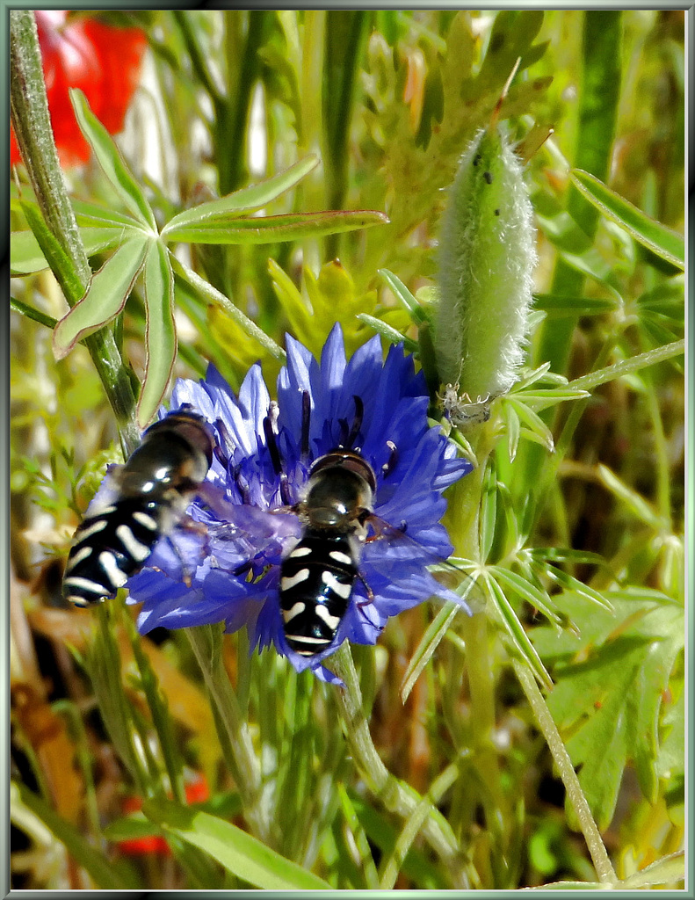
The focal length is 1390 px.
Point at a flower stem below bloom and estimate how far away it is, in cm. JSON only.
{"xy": [379, 772], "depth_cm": 17.2}
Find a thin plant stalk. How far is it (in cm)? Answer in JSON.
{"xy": [61, 204], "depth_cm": 15.0}
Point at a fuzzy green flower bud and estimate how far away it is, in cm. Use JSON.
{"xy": [486, 270], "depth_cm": 14.8}
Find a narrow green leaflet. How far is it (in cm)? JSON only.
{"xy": [272, 226], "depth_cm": 16.2}
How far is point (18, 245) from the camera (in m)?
0.167
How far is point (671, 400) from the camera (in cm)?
25.0
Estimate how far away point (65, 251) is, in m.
0.152
